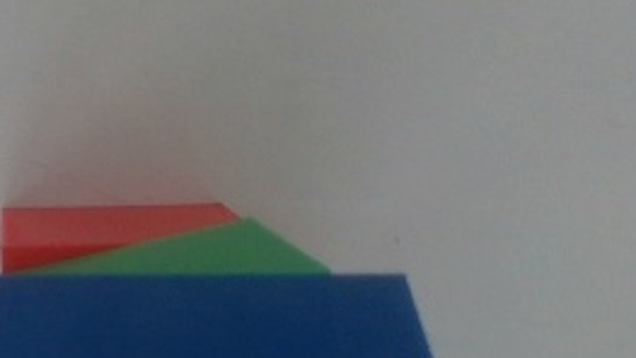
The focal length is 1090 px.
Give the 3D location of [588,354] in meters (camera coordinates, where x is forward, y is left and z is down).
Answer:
(0.270, -0.064, 0.042)

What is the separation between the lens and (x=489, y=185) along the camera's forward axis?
10.23 inches

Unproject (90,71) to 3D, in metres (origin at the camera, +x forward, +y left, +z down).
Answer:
(0.232, 0.048, -0.023)

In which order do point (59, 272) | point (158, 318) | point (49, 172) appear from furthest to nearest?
point (49, 172) > point (59, 272) > point (158, 318)

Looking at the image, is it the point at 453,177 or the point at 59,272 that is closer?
the point at 59,272

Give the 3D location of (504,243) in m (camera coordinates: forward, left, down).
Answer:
(0.262, -0.043, 0.015)

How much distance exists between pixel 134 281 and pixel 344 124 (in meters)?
0.121

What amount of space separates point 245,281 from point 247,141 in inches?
4.29

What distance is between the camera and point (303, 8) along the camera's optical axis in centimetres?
24.4

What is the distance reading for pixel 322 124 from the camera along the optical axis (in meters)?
0.247

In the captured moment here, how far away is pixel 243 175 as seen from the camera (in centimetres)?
24.3

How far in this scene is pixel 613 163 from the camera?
0.268m

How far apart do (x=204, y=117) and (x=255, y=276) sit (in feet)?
0.351

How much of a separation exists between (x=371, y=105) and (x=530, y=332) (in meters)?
0.067

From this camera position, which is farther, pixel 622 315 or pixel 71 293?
pixel 622 315

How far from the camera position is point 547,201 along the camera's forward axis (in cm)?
26.4

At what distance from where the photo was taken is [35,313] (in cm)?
12.7

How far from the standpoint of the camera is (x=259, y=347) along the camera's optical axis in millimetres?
124

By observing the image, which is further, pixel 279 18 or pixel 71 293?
pixel 279 18

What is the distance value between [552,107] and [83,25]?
0.108 meters

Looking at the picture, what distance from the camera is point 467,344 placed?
26.1 cm

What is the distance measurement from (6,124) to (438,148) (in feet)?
0.318

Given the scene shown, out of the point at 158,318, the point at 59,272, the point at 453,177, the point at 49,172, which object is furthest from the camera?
the point at 453,177
